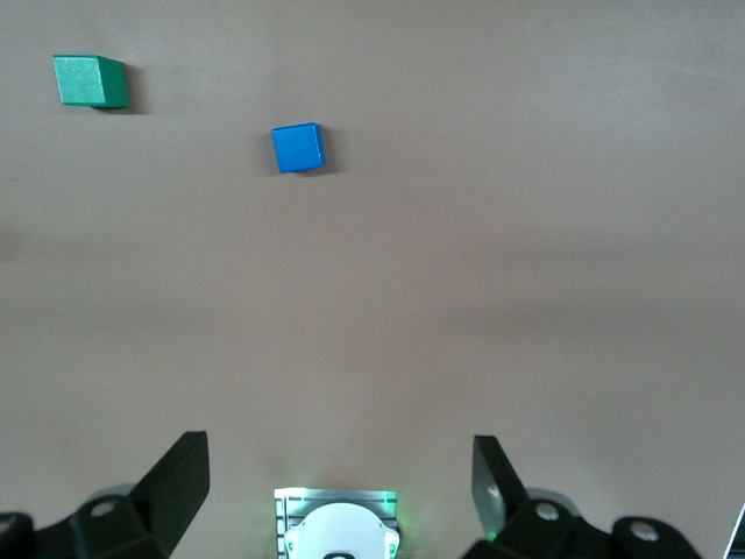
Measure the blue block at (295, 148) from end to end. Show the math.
Physical size ≈ 5.3 cm
Opposite edges: (276, 151), (322, 144)
Size in the image = sqrt((322 - 276)^2 + (151 - 144)^2) = 47 px
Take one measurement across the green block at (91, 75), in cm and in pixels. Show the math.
Physical size ≈ 5.1 cm
Opposite edges: (91, 55), (91, 106)
Size in the image = 106 - 55 = 51 px
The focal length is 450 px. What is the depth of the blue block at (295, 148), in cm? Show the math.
Distance from the camera = focal length * physical size / size in the image = 450 * 5.3 / 47 = 50.7 cm
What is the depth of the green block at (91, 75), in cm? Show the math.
Distance from the camera = focal length * physical size / size in the image = 450 * 5.1 / 51 = 45.0 cm
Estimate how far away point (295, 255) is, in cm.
58.9
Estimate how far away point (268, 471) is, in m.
0.691
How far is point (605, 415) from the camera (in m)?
0.672
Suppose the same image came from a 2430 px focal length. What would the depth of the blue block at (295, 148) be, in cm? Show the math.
Distance from the camera = focal length * physical size / size in the image = 2430 * 5.3 / 47 = 274.0 cm
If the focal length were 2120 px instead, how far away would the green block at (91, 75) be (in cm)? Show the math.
Distance from the camera = focal length * physical size / size in the image = 2120 * 5.1 / 51 = 212.0 cm
